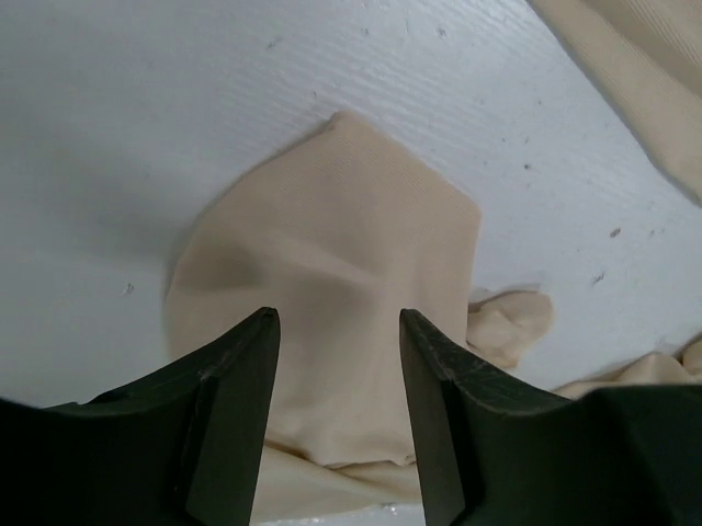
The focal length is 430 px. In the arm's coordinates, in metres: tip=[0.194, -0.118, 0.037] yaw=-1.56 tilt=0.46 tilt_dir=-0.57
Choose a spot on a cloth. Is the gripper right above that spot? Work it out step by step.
Cloth: at (637, 46)
Going straight down, the gripper lands at: (322, 279)
Offset right in the picture ≈ 0.118 m
Offset up in the picture ≈ 0.082 m
Picture right, in the arm's axes = (cos(yaw), sin(yaw)) = (cos(-1.56), sin(-1.56)) = (0.011, -1.000)
Picture up, in the arm's axes = (-sin(yaw), cos(yaw)) = (1.000, 0.011)
Move = offset right × picture right + offset up × picture up = 0.118 × (0.011, -1.000) + 0.082 × (1.000, 0.011) = (0.083, -0.117) m
New position = tip + move = (0.194, -0.118) + (0.083, -0.117) = (0.277, -0.235) m
Length of the move = √(0.083² + (-0.117)²) = 0.143 m
Lined up (within 0.02 m)? 0.143 ≥ 0.02, so no
